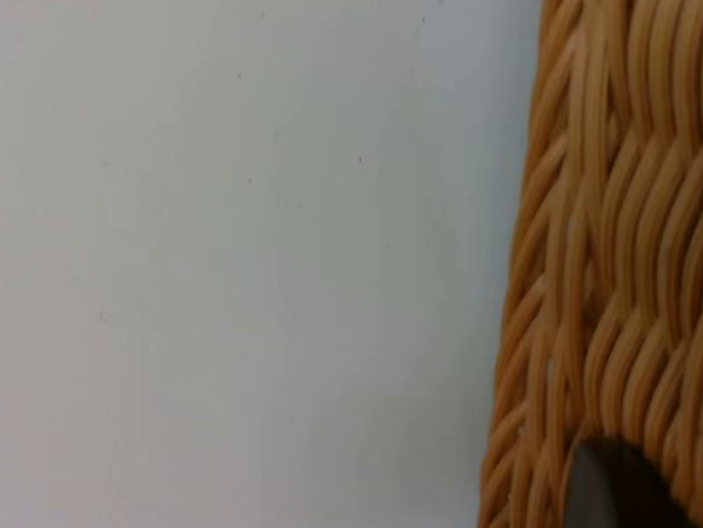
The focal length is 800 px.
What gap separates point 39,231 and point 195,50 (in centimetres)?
6.1

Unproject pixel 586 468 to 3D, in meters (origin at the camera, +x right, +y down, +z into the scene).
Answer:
(0.032, 0.028, 0.109)

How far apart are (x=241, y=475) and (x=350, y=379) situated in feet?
0.146

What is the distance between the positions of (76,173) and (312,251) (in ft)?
0.234

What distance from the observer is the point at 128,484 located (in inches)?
8.72

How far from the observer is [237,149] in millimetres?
222

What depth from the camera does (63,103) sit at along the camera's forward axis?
19.7cm

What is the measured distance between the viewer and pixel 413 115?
25.2 cm

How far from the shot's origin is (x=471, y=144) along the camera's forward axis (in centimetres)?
26.6

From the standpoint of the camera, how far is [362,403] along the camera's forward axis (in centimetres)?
25.9

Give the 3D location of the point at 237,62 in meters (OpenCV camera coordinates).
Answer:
(-0.031, -0.055, 0.218)

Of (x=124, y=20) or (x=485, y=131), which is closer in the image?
(x=124, y=20)

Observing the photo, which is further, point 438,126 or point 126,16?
point 438,126

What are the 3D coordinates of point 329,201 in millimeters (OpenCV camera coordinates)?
(-6, -19, 241)

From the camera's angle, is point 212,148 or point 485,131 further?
point 485,131

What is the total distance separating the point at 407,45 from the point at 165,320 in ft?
0.362

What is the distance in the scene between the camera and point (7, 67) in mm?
189

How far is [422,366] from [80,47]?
14.5cm

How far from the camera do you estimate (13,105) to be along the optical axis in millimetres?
191

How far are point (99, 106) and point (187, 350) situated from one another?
0.228ft

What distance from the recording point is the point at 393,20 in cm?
24.3
